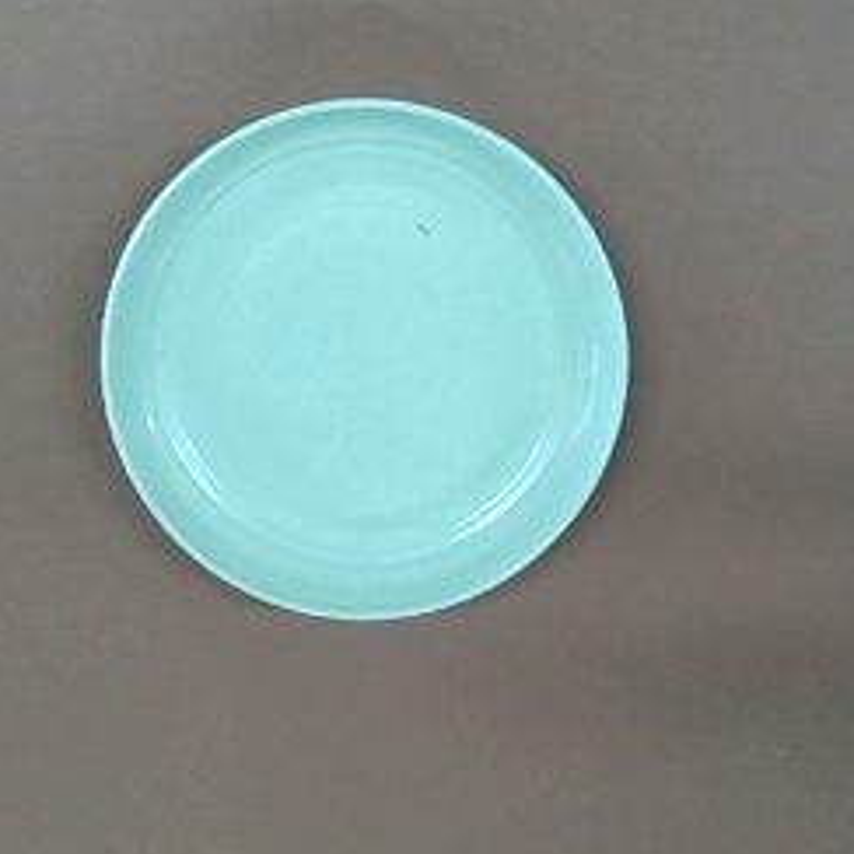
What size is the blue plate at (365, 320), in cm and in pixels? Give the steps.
True span: about 19.8 cm
Edges: (103, 360), (628, 360)
Span in the image = 628 - 103 = 525 px
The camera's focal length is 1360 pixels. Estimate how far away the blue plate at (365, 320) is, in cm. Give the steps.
Depth = focal length * true span / span in the image = 1360 * 19.8 / 525 = 51.3 cm
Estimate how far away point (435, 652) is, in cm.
55.9
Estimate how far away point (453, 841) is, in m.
0.58
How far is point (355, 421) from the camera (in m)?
0.54
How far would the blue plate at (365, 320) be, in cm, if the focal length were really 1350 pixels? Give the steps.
Depth = focal length * true span / span in the image = 1350 * 19.8 / 525 = 50.9 cm
